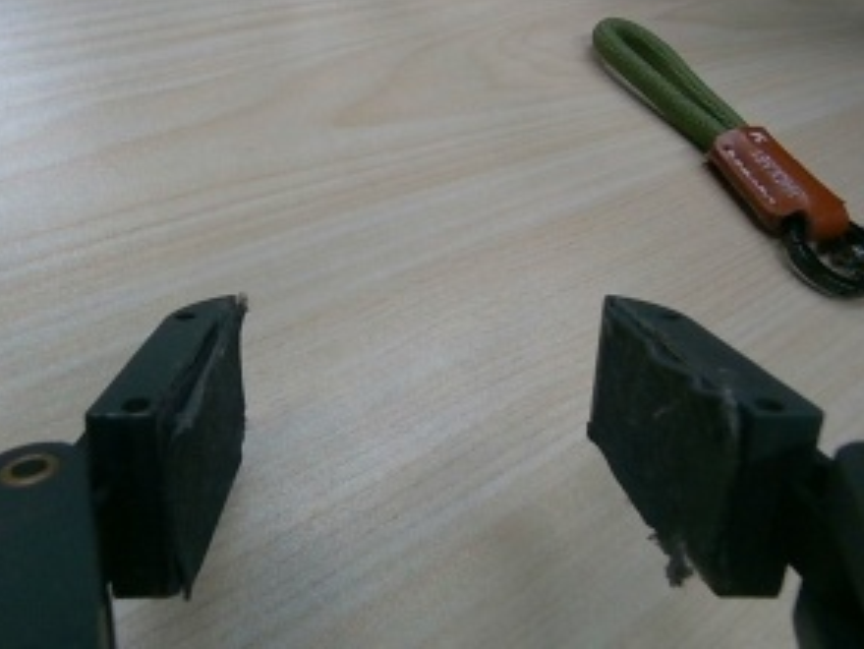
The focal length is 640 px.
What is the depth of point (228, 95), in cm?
17.5
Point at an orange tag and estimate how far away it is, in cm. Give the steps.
Pixel: (762, 169)
Endpoints: (719, 136), (829, 237)
Apparent span = √((829 − 719)² + (237 − 136)²) = 149 px
Real span ≈ 4.1 cm
Depth = focal length × real span ÷ apparent span = 640 × 4.1 ÷ 149 = 17.6 cm
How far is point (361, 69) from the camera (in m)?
0.193
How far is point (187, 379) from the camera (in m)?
0.075
